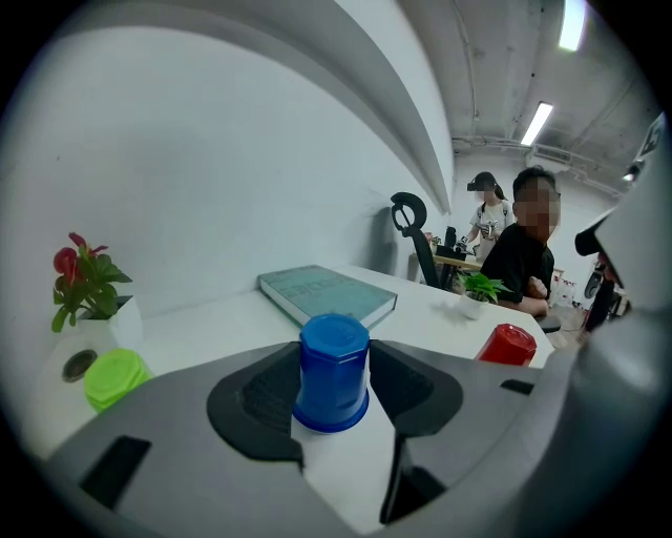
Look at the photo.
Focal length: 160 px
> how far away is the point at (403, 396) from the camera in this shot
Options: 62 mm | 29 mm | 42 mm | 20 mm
62 mm
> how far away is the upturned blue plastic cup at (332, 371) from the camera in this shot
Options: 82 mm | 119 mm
82 mm
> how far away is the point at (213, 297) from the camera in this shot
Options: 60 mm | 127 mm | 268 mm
268 mm
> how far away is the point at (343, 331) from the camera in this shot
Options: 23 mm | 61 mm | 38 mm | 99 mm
99 mm
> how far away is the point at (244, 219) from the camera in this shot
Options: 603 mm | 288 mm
288 mm
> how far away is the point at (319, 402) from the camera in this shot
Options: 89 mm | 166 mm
89 mm
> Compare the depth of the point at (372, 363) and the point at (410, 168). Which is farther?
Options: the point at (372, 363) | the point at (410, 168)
the point at (410, 168)
